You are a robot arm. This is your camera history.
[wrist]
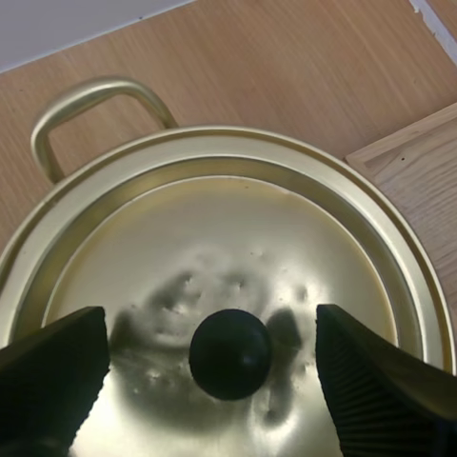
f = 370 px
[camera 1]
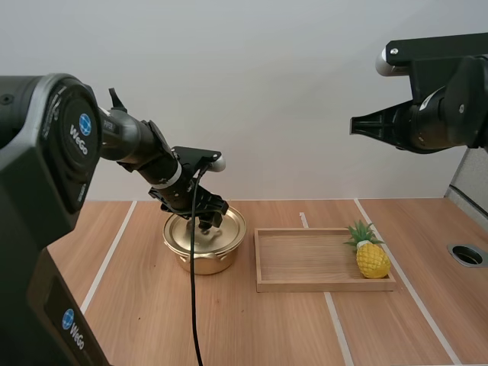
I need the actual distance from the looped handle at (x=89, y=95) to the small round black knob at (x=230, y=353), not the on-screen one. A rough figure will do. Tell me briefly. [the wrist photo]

Close to 10cm.

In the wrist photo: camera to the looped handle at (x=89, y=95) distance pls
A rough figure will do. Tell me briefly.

I'd estimate 13cm.

